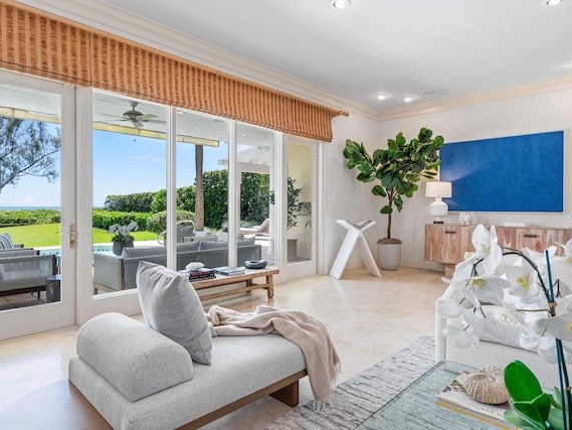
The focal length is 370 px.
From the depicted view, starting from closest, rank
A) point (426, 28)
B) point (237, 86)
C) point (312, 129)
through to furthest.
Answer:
point (426, 28) < point (237, 86) < point (312, 129)

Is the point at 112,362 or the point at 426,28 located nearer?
the point at 112,362

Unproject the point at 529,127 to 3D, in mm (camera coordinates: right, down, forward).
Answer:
(3612, -1298, 5475)

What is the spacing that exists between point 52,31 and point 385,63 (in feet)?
11.9

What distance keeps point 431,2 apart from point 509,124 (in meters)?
3.19

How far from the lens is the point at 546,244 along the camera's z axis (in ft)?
16.4

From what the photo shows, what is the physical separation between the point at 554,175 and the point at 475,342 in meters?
5.65

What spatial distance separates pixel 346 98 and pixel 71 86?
13.6 ft

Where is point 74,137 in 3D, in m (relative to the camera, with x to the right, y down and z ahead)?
(-1.95, -0.71, 3.43)

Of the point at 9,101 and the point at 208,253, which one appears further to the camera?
the point at 208,253

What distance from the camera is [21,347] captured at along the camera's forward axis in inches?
115

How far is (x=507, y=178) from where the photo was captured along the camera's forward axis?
221 inches

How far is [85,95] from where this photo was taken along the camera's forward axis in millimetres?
3462

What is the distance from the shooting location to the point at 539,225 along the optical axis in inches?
212

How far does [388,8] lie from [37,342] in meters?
4.20

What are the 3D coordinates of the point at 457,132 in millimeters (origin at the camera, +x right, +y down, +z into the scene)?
(2873, -1377, 6172)

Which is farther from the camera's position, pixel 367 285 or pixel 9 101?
pixel 367 285

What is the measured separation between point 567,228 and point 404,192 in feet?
7.35

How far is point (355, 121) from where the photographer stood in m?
6.61

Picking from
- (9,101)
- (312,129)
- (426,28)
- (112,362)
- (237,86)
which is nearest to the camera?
(112,362)

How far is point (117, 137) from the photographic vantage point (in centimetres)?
380

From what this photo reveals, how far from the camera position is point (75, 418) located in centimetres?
145

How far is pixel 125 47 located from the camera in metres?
3.53
